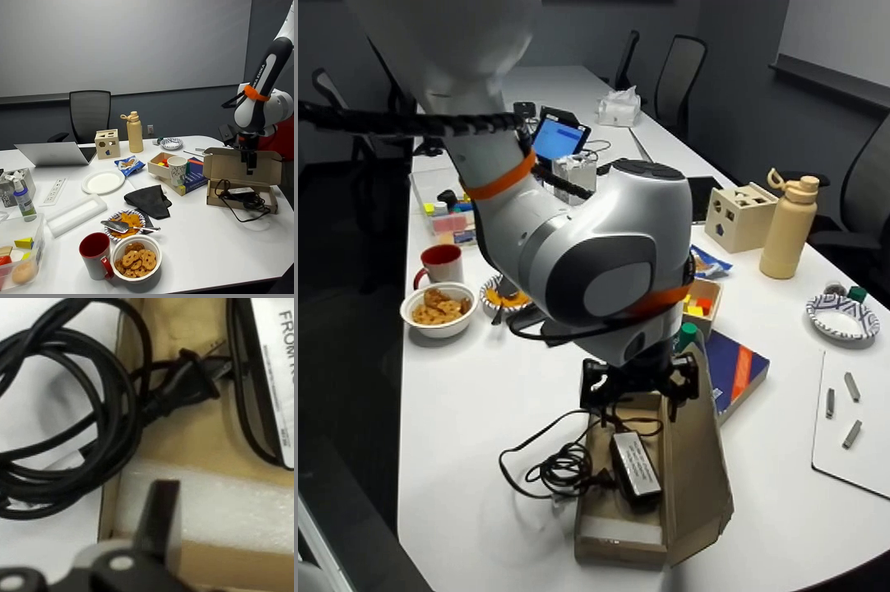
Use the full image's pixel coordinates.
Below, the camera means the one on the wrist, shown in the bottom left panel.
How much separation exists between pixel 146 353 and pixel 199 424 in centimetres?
4.8

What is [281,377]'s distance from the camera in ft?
0.82

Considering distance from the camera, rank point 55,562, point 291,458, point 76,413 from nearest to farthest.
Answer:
point 291,458 < point 76,413 < point 55,562

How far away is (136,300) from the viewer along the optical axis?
10.80 inches

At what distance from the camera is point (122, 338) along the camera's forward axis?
275mm

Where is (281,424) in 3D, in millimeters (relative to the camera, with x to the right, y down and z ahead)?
(58, -9, 259)

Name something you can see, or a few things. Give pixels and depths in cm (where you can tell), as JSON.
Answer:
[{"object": "box", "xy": [265, 569], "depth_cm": 32.6}, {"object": "black cable", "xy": [47, 490]}]

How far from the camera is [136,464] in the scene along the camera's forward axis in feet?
1.04

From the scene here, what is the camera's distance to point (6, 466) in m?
0.26

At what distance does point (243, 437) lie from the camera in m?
0.30

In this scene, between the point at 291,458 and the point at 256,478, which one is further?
the point at 256,478

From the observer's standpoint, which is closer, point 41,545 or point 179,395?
point 179,395

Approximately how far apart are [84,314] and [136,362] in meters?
0.03

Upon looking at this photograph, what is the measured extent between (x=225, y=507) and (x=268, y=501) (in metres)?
0.02

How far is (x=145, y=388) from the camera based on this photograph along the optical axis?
0.941 feet

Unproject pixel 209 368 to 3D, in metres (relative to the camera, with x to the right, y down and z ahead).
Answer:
(0.029, -0.035, 0.279)

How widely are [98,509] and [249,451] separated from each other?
3.41 inches

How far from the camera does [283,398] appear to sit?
0.26 m
